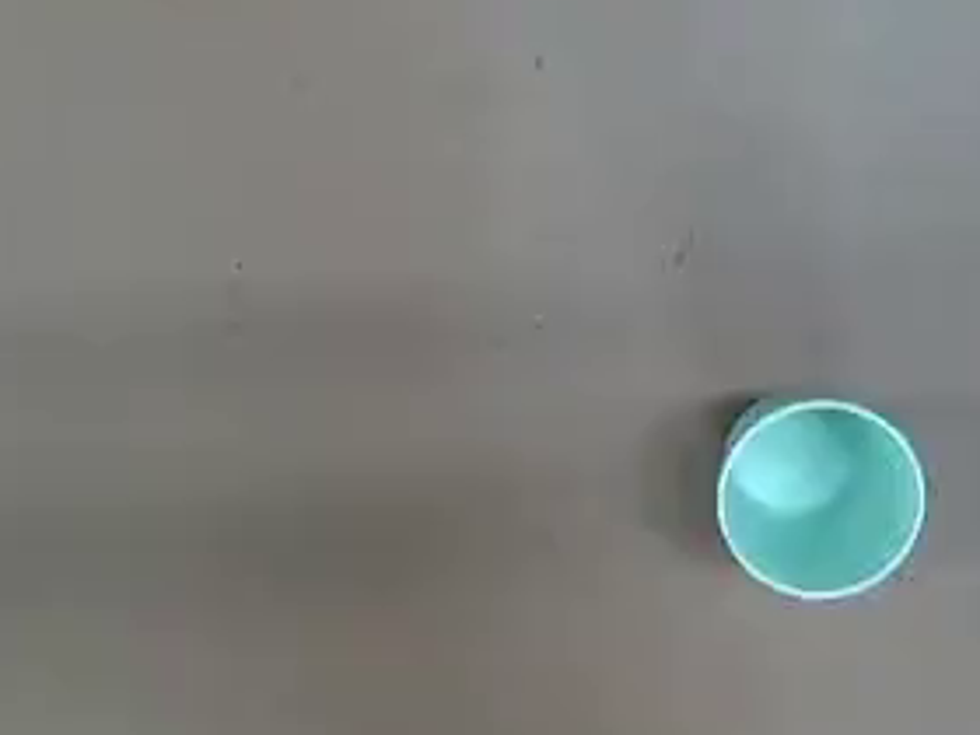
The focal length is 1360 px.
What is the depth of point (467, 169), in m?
0.59
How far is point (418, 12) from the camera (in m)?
0.58
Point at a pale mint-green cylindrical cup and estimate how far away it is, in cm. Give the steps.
Position in the image: (820, 488)
Endpoints: (719, 500), (925, 500)
Apparent span = 925 - 719 = 206 px
True span ≈ 8.5 cm
Distance = focal length · true span / apparent span = 1360 · 8.5 / 206 = 56.1 cm
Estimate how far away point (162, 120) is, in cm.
59.1
